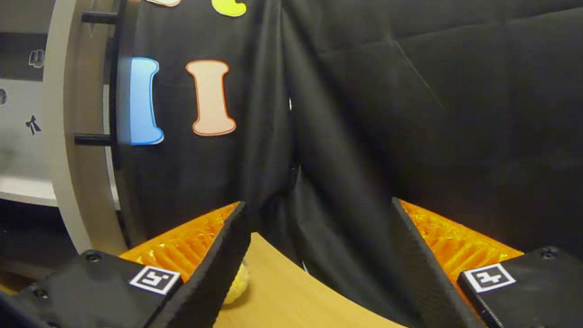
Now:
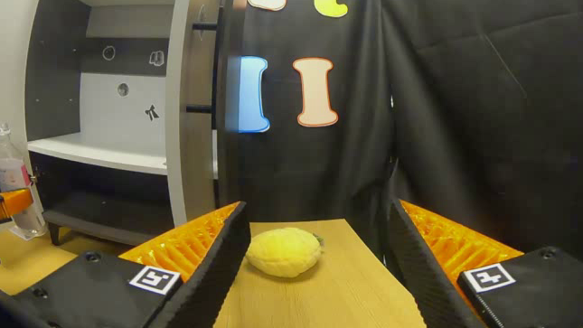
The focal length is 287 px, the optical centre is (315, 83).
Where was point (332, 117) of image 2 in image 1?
[229, 124]
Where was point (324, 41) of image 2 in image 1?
[219, 41]
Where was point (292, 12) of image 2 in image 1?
[187, 9]
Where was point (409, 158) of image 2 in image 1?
[314, 167]
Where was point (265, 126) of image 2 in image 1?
[159, 136]
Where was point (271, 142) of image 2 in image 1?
[166, 154]
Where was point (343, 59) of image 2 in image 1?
[240, 62]
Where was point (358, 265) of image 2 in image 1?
[285, 282]
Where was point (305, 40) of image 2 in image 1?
[199, 40]
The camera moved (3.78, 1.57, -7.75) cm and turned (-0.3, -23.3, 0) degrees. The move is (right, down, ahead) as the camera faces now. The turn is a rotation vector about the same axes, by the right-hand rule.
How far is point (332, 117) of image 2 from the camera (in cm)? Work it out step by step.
Same point in image 1: (229, 124)
Lens distortion: too large to triangulate
Estimated depth ≈ 113.6 cm
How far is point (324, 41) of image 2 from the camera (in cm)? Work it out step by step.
Same point in image 1: (219, 41)
Lens distortion: too large to triangulate
Estimated depth ≈ 119.2 cm
